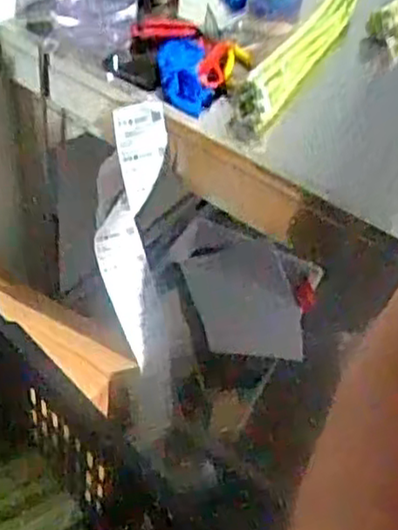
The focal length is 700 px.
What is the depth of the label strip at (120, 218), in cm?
86.4
